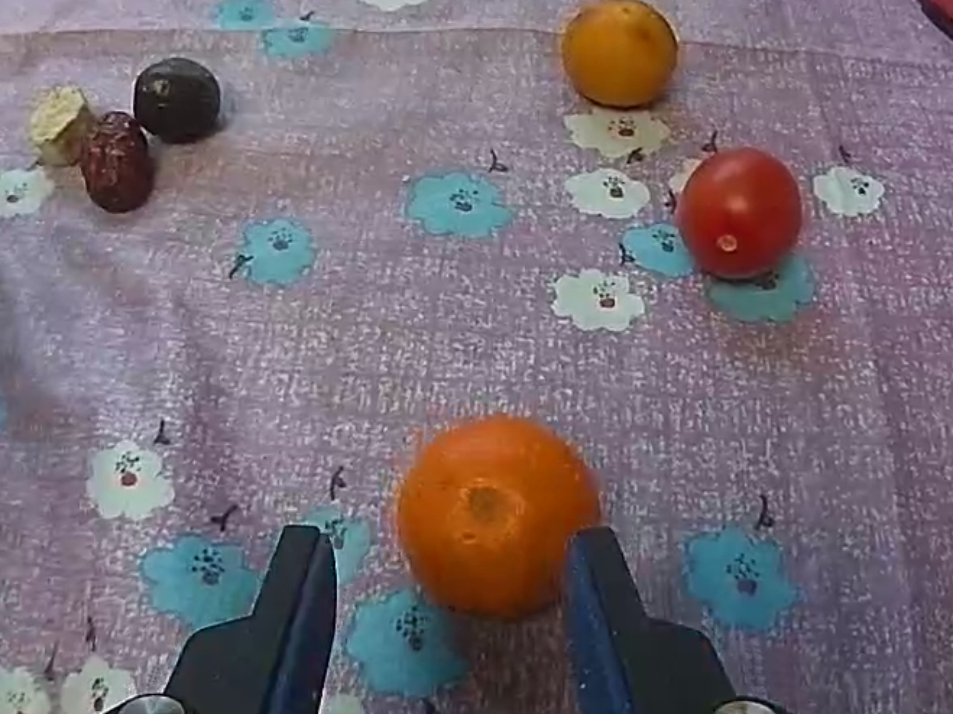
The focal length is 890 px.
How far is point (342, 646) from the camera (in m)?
0.158
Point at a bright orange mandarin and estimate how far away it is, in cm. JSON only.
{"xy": [499, 516], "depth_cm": 14.1}
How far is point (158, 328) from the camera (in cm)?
20.2
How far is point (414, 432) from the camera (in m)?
0.185
